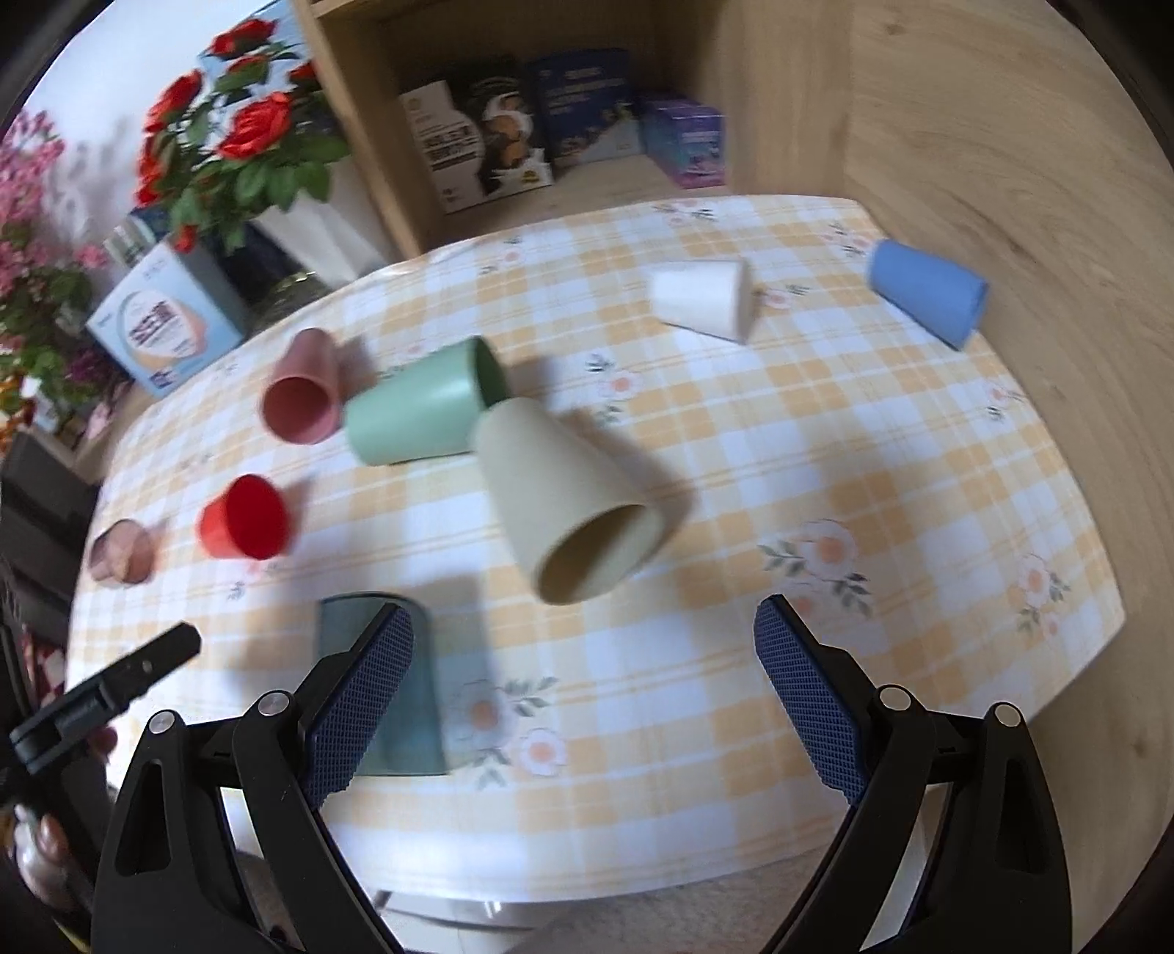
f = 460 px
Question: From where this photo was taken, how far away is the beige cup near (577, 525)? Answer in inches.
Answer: 7 inches

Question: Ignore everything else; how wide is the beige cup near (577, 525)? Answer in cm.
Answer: 6 centimeters

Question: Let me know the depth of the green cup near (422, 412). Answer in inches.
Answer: 10 inches

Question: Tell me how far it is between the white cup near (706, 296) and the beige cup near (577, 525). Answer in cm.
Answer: 20 centimeters

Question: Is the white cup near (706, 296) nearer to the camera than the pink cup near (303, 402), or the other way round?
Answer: the white cup

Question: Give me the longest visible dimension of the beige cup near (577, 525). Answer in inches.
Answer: 5 inches

